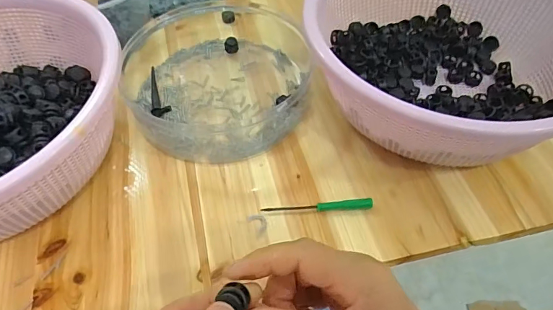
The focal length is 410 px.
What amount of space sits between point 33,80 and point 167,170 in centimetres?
17.9

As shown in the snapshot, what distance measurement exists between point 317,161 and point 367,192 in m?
0.058

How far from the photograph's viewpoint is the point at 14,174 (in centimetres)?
27.3

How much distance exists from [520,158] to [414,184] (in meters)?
0.109

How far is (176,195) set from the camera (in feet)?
1.250

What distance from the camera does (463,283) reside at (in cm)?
113.4

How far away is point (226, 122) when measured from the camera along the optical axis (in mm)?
427

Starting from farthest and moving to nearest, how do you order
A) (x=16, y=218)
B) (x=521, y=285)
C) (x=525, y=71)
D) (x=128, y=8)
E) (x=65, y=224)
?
(x=521, y=285)
(x=128, y=8)
(x=525, y=71)
(x=65, y=224)
(x=16, y=218)

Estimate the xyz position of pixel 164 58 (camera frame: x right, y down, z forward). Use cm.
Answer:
(-13.7, -11.8, 49.9)

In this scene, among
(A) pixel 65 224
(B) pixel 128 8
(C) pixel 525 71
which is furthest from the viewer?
(B) pixel 128 8

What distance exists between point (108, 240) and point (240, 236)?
0.115 meters

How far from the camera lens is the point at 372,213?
1.188ft

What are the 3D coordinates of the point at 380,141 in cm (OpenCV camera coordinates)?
(9.6, -1.2, 37.3)

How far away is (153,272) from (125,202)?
0.255 feet

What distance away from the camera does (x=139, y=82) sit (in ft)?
1.556

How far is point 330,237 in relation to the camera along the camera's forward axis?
34.9 centimetres

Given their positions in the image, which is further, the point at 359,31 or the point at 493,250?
the point at 493,250

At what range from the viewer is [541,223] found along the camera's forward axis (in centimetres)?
35.4

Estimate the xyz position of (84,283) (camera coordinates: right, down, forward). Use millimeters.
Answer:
(-157, 105, 333)

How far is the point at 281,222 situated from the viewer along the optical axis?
1.178 feet

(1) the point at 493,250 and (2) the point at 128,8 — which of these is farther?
(1) the point at 493,250

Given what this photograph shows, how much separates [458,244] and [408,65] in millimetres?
209

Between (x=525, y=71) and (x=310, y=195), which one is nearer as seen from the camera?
(x=310, y=195)
